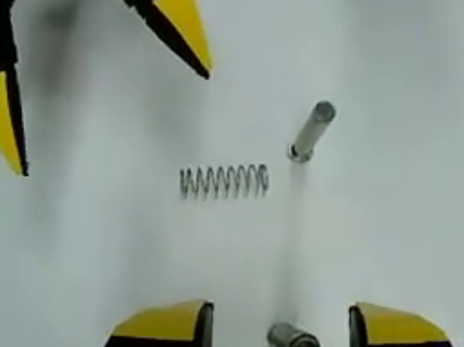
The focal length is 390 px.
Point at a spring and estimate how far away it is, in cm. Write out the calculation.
Position in the image: (248, 178)
Opposite edges: (180, 182), (267, 179)
Apparent span = sqrt((267 - 180)^2 + (182 - 179)^2) = 87 px
Real span: about 5.3 cm
Depth = focal length * real span / apparent span = 390 * 5.3 / 87 = 23.8 cm
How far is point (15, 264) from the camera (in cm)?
18.9
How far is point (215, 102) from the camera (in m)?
0.252
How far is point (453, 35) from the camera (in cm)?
31.6
